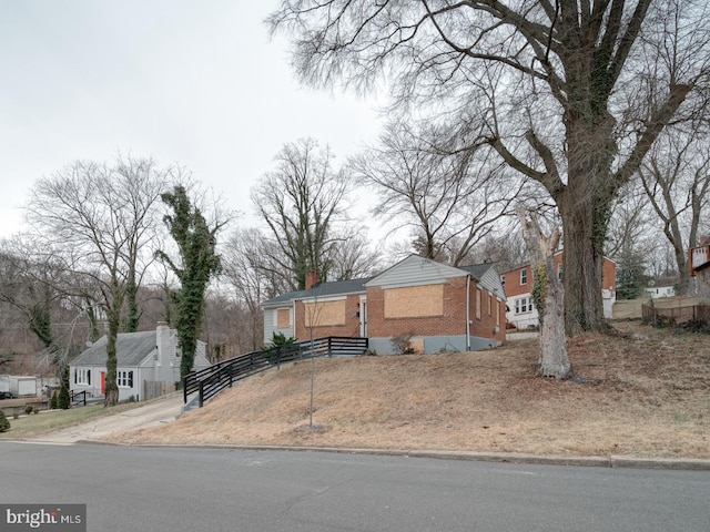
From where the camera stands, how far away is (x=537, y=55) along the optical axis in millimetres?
15203

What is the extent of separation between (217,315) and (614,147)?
49816mm

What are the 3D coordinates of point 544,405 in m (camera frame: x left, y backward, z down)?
(-4.22, -10.66, 3.11)

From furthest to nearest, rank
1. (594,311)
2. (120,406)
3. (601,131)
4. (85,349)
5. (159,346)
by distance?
(85,349) → (159,346) → (120,406) → (594,311) → (601,131)

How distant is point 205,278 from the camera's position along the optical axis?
28719 mm

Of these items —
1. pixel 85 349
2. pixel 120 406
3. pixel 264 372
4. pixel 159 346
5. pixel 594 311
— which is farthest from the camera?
pixel 85 349

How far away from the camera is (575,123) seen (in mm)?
13867

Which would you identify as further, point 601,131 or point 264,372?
point 264,372

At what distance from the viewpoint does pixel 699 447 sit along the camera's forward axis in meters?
7.23

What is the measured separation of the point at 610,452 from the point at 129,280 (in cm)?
2787

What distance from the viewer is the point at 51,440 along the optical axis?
16938 millimetres

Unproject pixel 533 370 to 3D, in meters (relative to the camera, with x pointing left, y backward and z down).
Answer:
(-4.96, -13.31, 2.92)

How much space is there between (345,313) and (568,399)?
15339 millimetres

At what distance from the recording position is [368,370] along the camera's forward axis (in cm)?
1672

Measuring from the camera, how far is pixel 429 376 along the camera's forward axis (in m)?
14.6

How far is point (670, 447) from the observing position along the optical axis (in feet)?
24.2

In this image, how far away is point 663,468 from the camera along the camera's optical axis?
673 cm

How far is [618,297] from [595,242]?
123ft

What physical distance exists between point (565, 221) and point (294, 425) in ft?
34.7

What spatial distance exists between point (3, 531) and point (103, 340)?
40.4 metres

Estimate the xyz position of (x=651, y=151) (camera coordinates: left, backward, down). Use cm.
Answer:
(-781, -1258, -302)

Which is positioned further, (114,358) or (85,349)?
(85,349)

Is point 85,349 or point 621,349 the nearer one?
point 621,349
